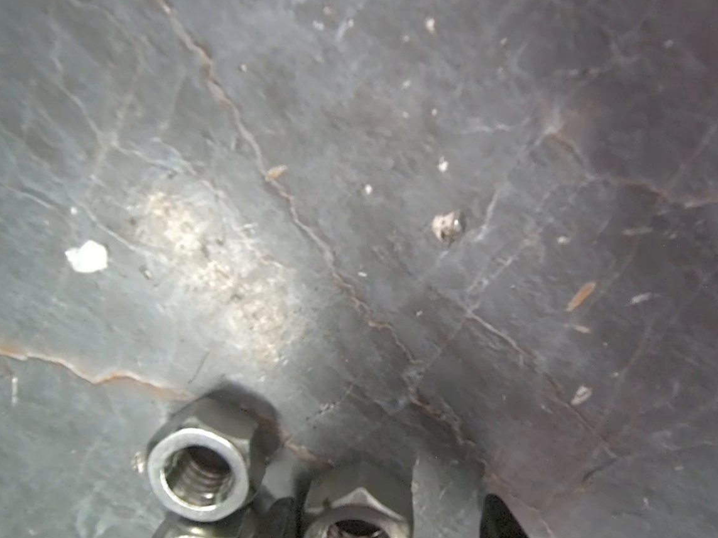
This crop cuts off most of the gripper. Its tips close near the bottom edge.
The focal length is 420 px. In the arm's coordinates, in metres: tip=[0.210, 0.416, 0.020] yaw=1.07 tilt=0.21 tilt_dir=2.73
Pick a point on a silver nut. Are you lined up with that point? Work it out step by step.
Silver nut: at (356, 503)
Spot straight below the gripper: (385, 528)
Offset right in the image ≈ -0.006 m
Offset up in the image ≈ 0.009 m
Image right, in the arm's axes = (cos(yaw), sin(yaw)) = (cos(1.07), sin(1.07)) = (0.480, 0.877)
Image up, in the arm's axes = (-sin(yaw), cos(yaw)) = (-0.877, 0.480)
Move = offset right · image right + offset up · image up = -0.006 · (0.480, 0.877) + 0.009 · (-0.877, 0.480) = (-0.011, -0.001) m
Target = tip + move = (0.210, 0.416) + (-0.011, -0.001) = (0.199, 0.415) m
Distance to move = √((-0.011)² + (-0.001)²) = 0.011 m
Lined up (within 0.02 m)? 0.011 < 0.02, so yes
